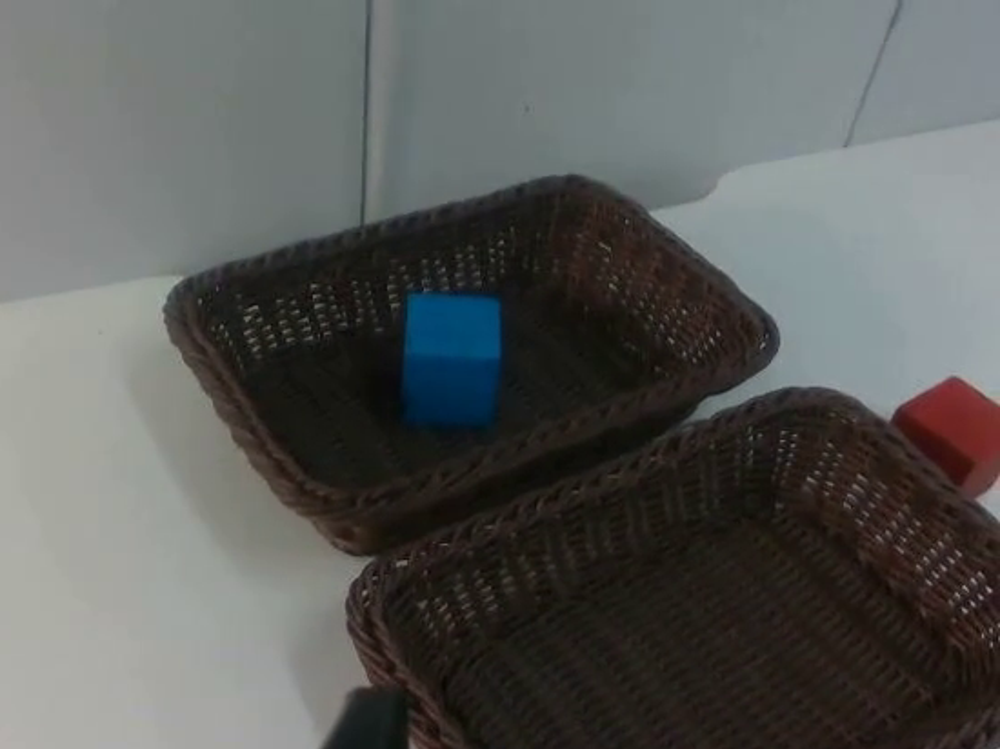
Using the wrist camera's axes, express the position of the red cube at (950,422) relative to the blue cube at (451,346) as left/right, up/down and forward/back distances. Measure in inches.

10.2 inches right, 1.5 inches down and 0.9 inches forward

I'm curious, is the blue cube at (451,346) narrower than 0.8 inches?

no

